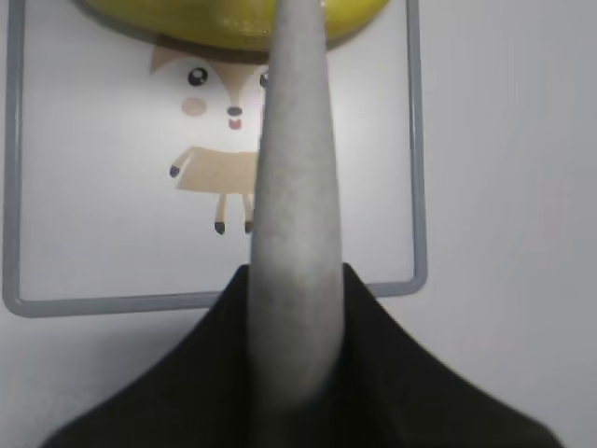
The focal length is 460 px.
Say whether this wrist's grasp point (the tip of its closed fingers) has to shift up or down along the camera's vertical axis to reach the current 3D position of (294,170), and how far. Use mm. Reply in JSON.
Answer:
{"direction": "up", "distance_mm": 32}

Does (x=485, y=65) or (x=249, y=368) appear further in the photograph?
(x=485, y=65)

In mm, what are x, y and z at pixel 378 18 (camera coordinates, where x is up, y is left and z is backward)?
(108, -44, -263)

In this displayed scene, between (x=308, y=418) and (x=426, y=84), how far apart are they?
0.750 ft

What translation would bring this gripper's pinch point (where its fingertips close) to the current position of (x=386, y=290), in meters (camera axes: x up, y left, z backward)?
(-0.021, -0.049, -0.136)

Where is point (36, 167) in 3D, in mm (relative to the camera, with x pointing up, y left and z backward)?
(20, 133, -233)

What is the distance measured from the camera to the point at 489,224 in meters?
0.271

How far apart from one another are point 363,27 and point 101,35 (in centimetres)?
14.1

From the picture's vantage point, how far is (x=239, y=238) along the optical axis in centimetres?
24.6

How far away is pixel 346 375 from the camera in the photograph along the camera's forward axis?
8.8cm

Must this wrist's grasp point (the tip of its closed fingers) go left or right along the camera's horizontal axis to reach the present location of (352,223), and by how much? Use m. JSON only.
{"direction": "right", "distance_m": 0.030}

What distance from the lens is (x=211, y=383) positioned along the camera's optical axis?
0.230ft

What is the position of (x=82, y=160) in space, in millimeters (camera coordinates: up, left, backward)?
(24, 112, -236)

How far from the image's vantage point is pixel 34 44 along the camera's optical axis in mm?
236

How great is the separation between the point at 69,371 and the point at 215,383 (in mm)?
204

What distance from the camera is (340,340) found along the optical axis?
0.087 metres

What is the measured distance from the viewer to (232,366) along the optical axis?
76mm

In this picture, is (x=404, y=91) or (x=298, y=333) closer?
(x=298, y=333)

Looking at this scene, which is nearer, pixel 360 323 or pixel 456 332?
pixel 360 323

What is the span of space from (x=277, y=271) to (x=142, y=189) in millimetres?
177

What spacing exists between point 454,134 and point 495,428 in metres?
0.233

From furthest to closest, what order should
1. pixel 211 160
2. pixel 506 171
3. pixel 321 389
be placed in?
pixel 506 171
pixel 211 160
pixel 321 389

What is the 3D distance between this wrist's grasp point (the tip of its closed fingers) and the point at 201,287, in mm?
132

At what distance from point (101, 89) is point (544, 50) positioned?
0.256 metres

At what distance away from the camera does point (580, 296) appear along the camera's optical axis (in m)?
0.278

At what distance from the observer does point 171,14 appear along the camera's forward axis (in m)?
0.219

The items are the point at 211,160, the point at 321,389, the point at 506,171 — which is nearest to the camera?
the point at 321,389
